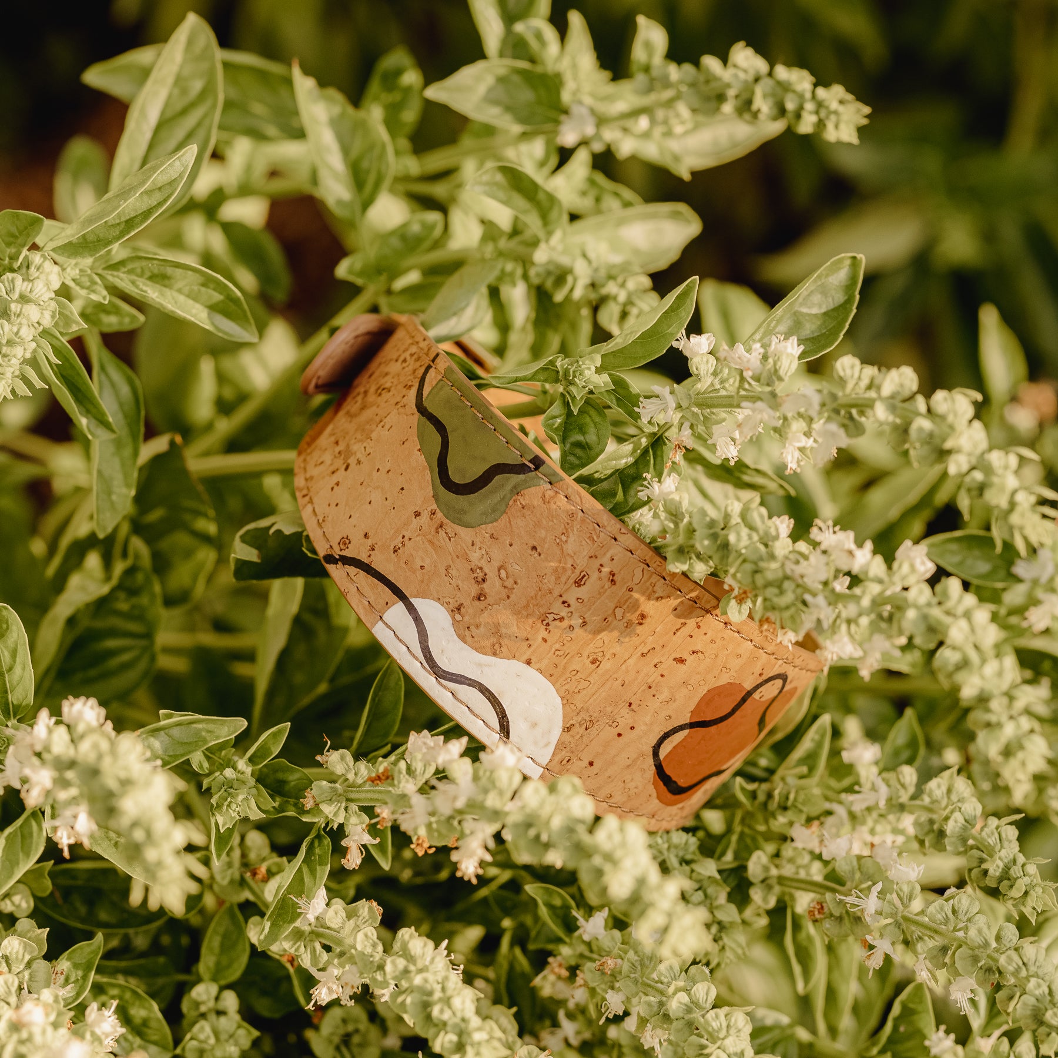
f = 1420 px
> What size is the green leaf at (123, 440) along its longest edge? (in inches)
roughly 1 inch
